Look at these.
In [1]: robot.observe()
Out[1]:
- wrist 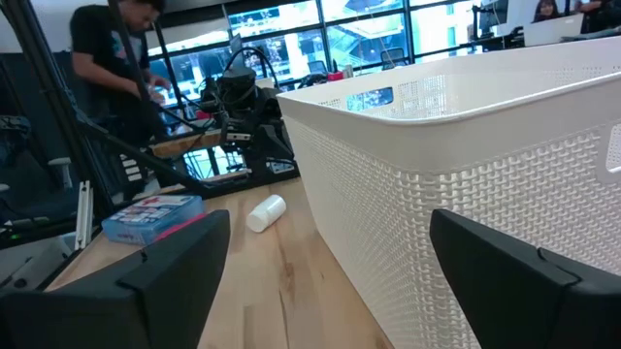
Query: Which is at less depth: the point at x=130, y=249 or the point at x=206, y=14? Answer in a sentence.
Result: It's the point at x=130, y=249.
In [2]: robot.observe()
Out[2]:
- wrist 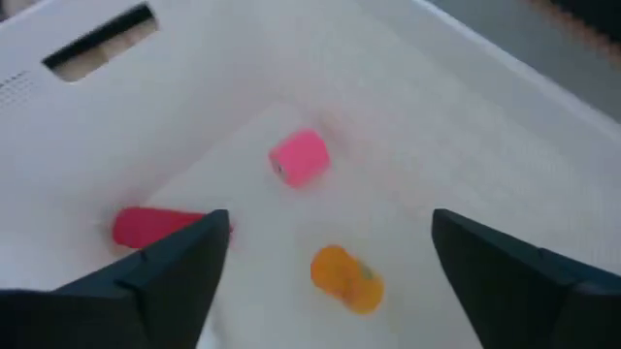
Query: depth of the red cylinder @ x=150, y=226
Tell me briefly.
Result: 33.4cm or so.
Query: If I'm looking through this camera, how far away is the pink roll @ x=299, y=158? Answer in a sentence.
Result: Its depth is about 33.8cm.
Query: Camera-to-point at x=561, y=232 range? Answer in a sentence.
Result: It's about 20.2cm away.
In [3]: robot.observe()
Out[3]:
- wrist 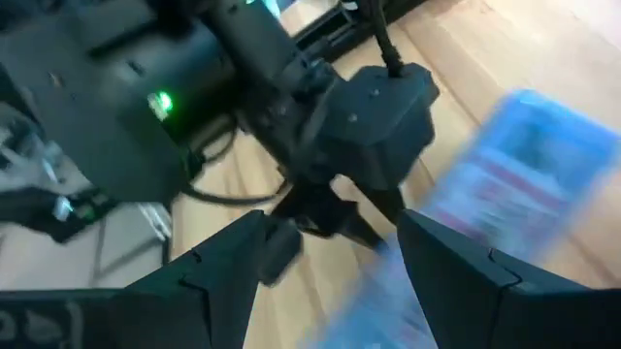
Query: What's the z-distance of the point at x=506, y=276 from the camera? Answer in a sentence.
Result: Its depth is about 6.2cm.
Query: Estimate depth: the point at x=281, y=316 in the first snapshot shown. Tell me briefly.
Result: Roughly 34.0cm from the viewpoint.
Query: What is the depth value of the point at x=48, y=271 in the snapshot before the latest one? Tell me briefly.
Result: Close to 22.7cm.
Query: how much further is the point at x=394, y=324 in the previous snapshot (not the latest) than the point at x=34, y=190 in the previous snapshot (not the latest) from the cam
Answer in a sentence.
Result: That's about 5.3cm.
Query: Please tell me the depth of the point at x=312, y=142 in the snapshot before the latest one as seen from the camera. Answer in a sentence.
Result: I'd estimate 34.6cm.
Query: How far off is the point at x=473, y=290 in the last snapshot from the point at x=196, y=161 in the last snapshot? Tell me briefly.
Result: 12.7cm or so.
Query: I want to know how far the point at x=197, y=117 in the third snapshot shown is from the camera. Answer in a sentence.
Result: I'd estimate 14.2cm.
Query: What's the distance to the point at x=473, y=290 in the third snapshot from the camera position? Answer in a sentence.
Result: The point at x=473, y=290 in the third snapshot sits about 6.8cm away.
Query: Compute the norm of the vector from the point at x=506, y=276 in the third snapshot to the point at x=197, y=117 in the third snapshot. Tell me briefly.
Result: Approximately 12.9cm.
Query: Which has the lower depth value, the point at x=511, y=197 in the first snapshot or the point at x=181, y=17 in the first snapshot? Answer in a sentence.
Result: That would be the point at x=511, y=197 in the first snapshot.
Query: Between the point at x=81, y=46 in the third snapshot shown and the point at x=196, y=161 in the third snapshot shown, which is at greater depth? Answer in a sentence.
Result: The farther one is the point at x=196, y=161 in the third snapshot shown.
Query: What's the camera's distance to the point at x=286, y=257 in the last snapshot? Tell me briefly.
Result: 17.1cm.
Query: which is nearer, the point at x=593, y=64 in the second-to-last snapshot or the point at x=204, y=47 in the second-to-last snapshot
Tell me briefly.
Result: Going with the point at x=204, y=47 in the second-to-last snapshot.
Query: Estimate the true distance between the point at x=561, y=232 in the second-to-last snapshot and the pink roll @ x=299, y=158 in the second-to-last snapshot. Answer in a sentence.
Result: My estimate is 22.8cm.
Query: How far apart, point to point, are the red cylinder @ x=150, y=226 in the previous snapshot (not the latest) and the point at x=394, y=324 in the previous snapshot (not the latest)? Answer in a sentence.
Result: My estimate is 26.9cm.
